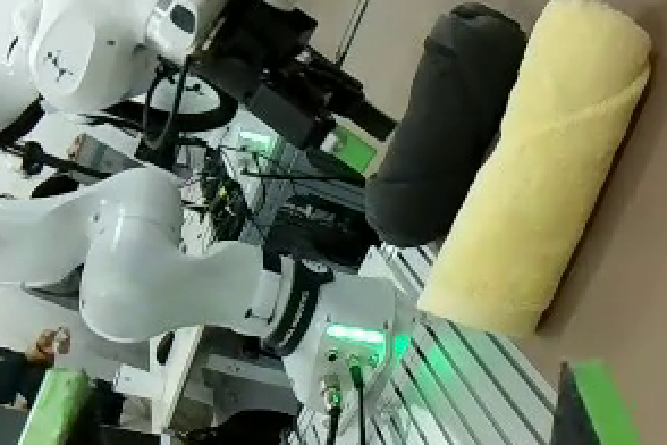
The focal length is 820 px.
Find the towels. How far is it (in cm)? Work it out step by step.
Position in the image: (545, 189)
Edge pixels: (476, 327), (611, 6)
Apparent span = sqrt((611 - 476)^2 + (327 - 6)^2) = 348 px
Actual span ≈ 21.4 cm
Distance from the camera = focal length * actual span / apparent span = 820 * 21.4 / 348 = 50.4 cm
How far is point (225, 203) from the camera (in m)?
2.27
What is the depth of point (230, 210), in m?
2.24
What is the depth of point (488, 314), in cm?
49.9
